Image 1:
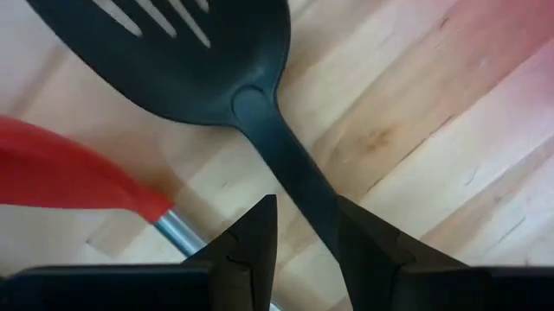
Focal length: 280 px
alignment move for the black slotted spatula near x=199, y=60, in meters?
left by 0.042 metres, up by 0.054 metres

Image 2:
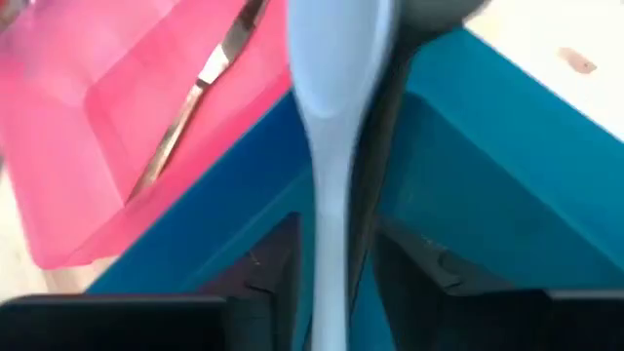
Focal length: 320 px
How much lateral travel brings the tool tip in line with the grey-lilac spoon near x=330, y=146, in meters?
left by 0.003 metres

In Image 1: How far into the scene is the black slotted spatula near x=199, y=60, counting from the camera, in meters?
around 0.111 metres

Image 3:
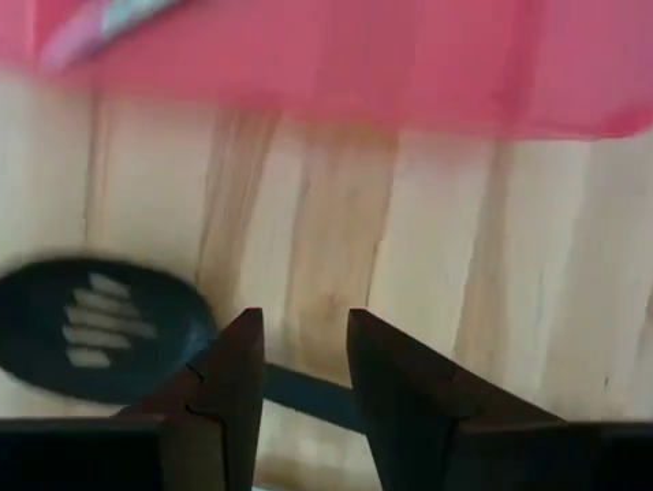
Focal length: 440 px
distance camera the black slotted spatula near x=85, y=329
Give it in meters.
around 0.207 metres

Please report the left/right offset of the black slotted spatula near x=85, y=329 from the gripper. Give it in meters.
left by 0.095 metres

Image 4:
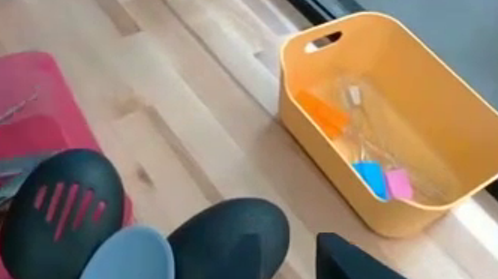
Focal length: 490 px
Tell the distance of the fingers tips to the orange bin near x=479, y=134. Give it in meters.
around 0.389 metres

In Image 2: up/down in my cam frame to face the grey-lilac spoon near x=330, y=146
up

